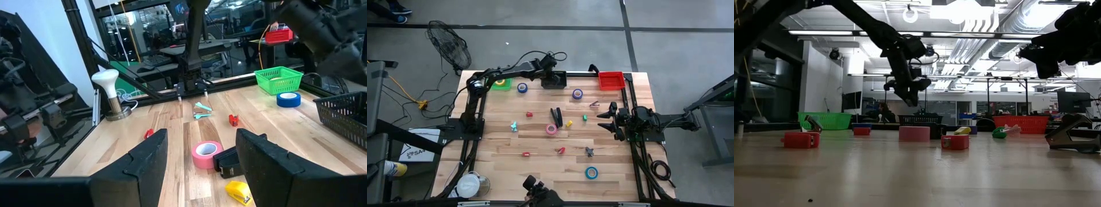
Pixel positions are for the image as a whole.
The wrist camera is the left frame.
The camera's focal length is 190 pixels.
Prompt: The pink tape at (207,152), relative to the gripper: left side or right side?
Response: Right.

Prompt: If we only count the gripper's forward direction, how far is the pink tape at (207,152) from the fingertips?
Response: ~0.213 metres.

